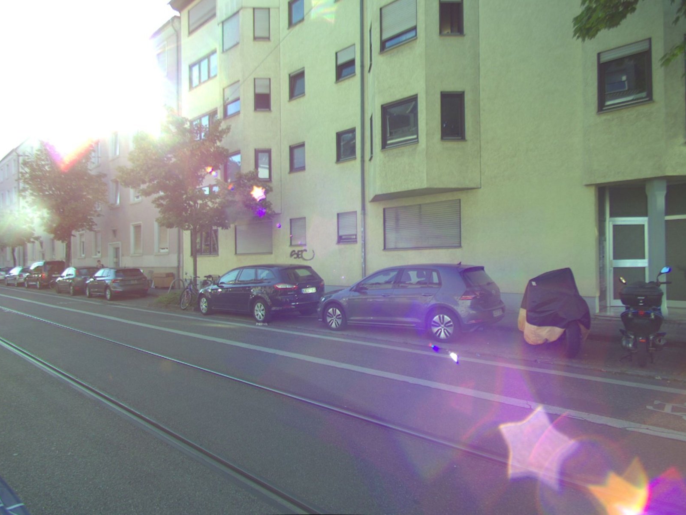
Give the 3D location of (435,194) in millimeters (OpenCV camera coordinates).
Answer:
(2592, -1720, 12237)

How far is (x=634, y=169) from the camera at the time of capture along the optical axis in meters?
9.08

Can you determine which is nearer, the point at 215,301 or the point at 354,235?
the point at 215,301

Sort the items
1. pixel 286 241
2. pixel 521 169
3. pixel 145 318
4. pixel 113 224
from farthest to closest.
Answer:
pixel 113 224, pixel 286 241, pixel 145 318, pixel 521 169

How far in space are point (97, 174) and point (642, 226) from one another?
31141mm

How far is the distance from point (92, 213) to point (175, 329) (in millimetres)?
24820

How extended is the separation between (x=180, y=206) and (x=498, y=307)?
1163cm

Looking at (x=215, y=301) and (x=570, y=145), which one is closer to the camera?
(x=570, y=145)

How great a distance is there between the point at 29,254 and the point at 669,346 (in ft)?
166

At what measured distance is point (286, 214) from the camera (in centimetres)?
1632

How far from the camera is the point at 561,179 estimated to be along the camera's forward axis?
10159 millimetres

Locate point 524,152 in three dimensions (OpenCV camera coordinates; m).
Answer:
(4.41, -2.47, 10.68)

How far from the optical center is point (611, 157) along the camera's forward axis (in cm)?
933

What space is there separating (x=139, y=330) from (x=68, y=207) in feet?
60.7

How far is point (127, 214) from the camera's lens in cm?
2599

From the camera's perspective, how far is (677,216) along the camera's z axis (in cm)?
1071

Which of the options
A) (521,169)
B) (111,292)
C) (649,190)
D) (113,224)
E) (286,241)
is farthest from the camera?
(113,224)

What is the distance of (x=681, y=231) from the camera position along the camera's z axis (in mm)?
10754

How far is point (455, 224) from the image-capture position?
39.0 ft

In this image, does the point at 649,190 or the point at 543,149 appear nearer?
the point at 649,190

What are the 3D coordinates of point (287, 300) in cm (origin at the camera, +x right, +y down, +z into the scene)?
(-139, 104, 1056)

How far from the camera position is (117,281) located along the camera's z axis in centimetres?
1840

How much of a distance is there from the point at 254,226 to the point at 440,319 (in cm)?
1134
